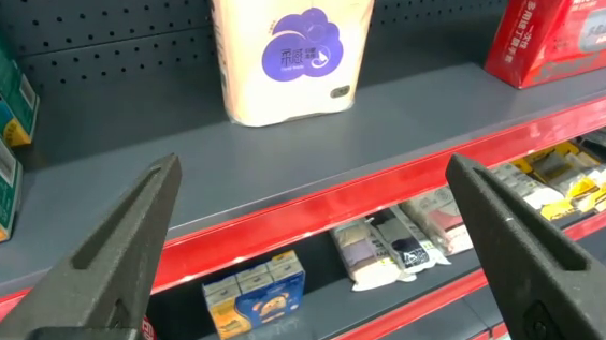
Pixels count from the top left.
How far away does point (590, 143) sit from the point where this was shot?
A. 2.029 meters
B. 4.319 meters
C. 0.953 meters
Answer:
C.
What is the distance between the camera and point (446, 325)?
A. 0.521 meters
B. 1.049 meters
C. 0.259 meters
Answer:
B.
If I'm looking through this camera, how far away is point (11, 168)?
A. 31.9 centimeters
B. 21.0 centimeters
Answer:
A.
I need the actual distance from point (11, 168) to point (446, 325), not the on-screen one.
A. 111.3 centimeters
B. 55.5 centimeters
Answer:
A.
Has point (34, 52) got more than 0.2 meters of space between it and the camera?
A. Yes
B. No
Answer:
A.
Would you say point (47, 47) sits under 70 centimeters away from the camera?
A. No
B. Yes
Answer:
B.
